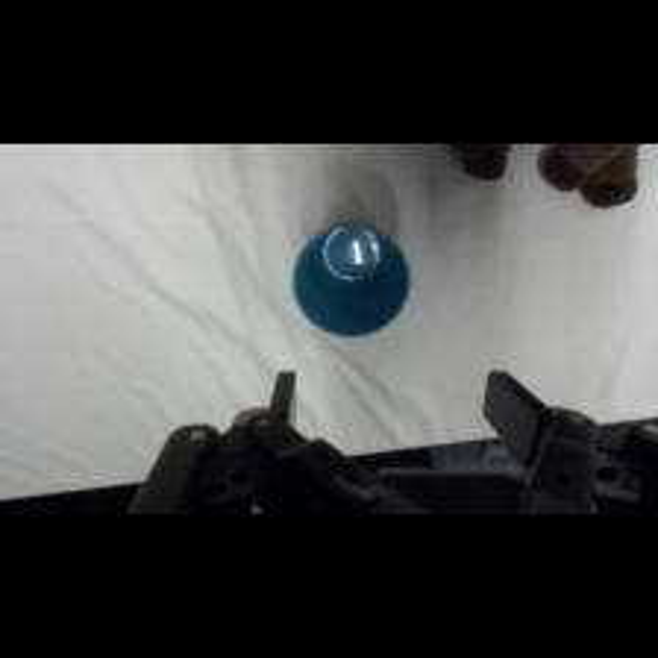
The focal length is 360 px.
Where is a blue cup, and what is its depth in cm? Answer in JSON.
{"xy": [348, 283], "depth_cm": 31.4}
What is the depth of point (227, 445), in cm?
10.4
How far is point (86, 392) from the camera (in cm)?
40.8
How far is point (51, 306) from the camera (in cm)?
36.0
